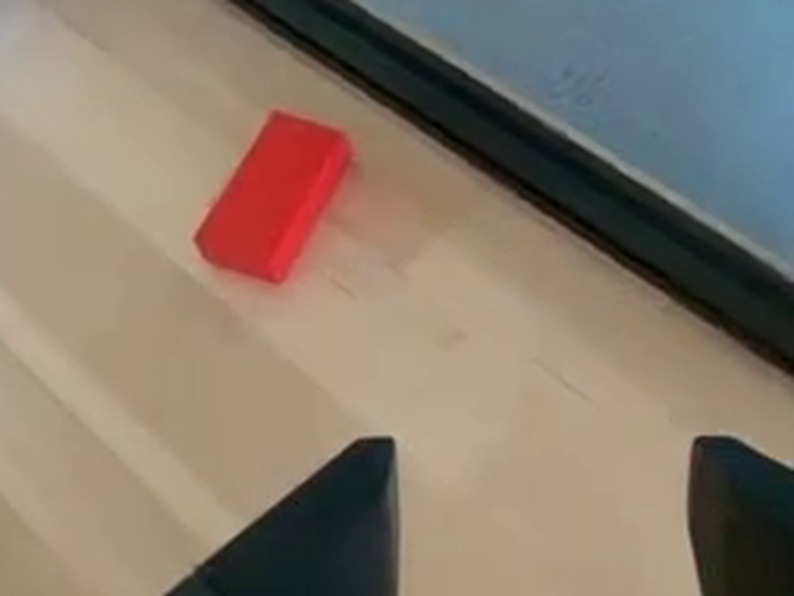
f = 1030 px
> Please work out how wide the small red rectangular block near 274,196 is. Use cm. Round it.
3 cm
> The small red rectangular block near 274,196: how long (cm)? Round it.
6 cm
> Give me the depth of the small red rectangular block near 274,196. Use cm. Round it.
36 cm
